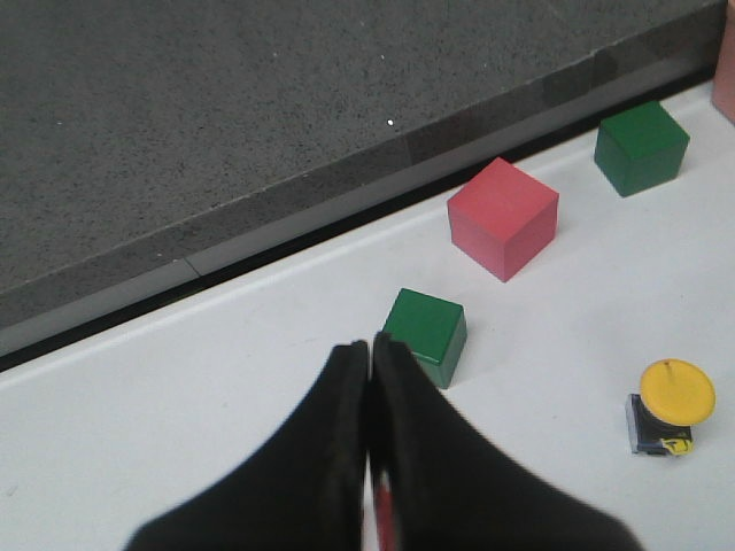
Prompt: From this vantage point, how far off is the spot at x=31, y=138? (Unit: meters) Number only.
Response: 0.55

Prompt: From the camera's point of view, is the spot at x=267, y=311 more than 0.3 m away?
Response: yes

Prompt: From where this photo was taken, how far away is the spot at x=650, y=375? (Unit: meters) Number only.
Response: 0.33

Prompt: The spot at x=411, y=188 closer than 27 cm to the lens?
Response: no

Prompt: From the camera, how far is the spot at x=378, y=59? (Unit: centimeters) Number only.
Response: 51

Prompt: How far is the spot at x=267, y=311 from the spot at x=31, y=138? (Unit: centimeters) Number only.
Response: 29

